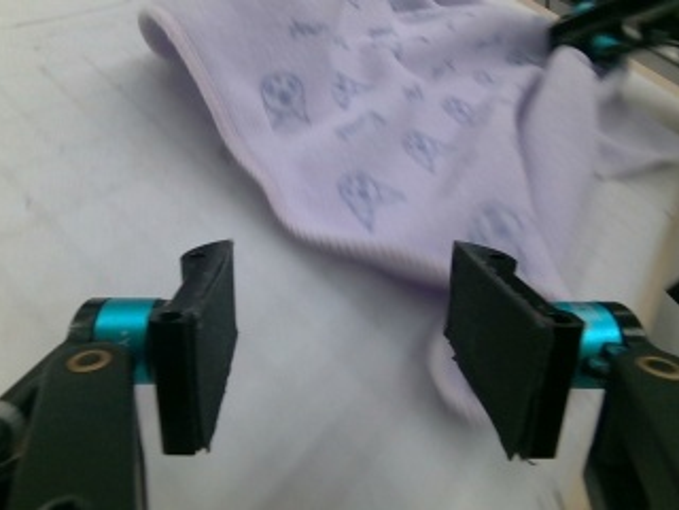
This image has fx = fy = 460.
I'd like to know the distance between the surface at x=98, y=372 and the surface at x=100, y=245. Use inches. Number only.
3.5
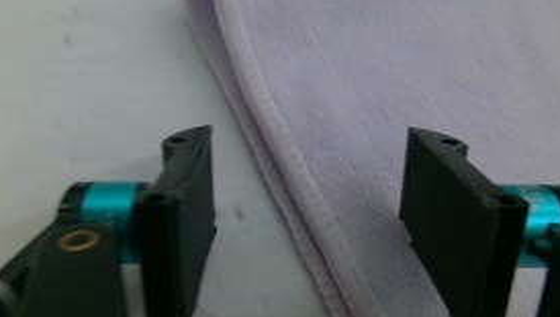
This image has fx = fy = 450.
I'd like to know the distance between the surface at x=234, y=289 and the surface at x=356, y=144. Use inches. Number only.
1.7
